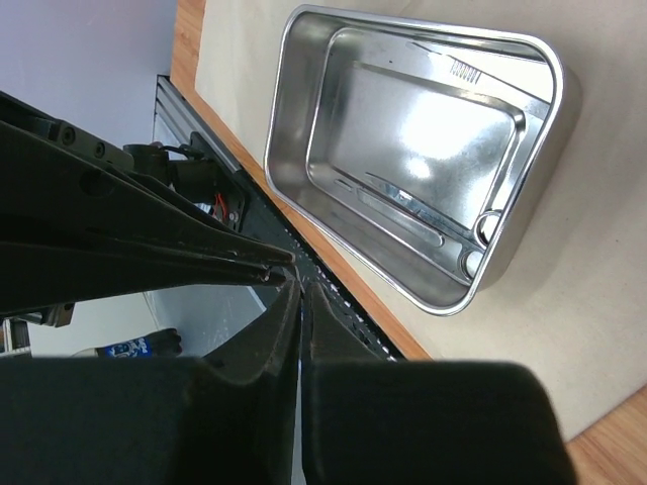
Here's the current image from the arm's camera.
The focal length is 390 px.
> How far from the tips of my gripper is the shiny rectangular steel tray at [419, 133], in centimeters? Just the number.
18.6
